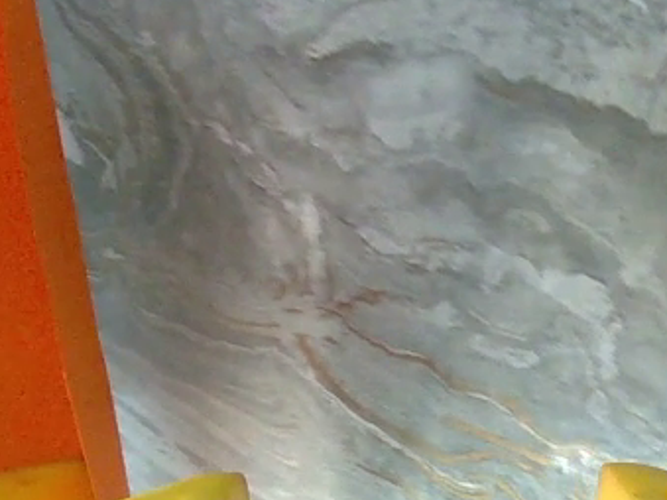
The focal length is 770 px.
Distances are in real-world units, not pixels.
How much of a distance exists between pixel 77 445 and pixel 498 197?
0.11 m

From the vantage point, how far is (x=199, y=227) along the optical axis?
0.19 metres

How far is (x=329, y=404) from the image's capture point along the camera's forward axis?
0.547 feet

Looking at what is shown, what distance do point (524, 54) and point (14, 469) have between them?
134 millimetres

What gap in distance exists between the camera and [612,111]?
0.11m

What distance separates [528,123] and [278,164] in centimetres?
6.1

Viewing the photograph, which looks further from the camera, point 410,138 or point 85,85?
point 85,85

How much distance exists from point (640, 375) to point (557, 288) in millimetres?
18

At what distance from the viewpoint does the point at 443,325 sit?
0.454 ft

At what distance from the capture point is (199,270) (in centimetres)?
19.1

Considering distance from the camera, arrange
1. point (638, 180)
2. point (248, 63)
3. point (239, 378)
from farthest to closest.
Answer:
point (239, 378) > point (248, 63) > point (638, 180)

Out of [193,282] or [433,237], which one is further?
[193,282]

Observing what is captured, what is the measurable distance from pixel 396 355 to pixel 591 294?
0.149 feet

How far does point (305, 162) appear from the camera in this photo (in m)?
0.15

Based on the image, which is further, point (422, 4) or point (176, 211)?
point (176, 211)

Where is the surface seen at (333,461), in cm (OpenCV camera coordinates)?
(0.0, 4.6, 17.0)

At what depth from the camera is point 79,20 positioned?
20.7 centimetres

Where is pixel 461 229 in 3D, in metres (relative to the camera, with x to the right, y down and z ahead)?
(0.022, -0.004, 0.131)

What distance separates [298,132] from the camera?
15.5 cm

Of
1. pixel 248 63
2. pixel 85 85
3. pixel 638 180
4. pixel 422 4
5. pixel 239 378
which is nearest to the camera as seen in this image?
pixel 638 180

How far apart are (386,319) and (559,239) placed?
0.140ft

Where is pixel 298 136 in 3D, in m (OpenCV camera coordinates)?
(-0.007, -0.023, 0.155)

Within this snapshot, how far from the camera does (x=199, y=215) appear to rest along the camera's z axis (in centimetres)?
18.6
